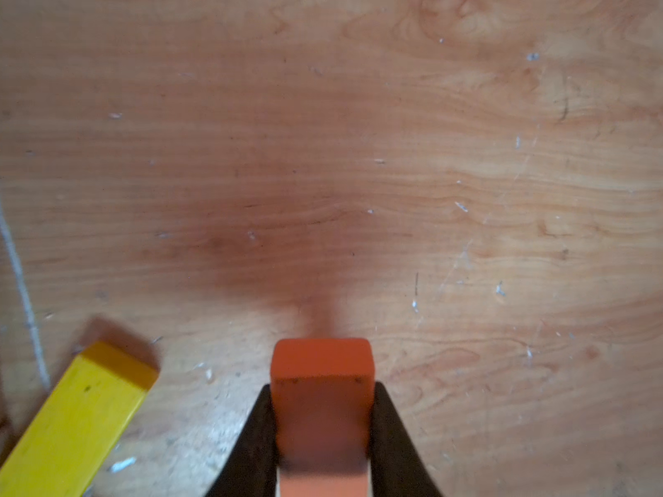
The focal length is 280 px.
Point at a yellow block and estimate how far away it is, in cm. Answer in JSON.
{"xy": [70, 437], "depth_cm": 10.6}
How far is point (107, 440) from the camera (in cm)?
10.8
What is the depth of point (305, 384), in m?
0.075
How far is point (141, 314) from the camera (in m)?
0.121
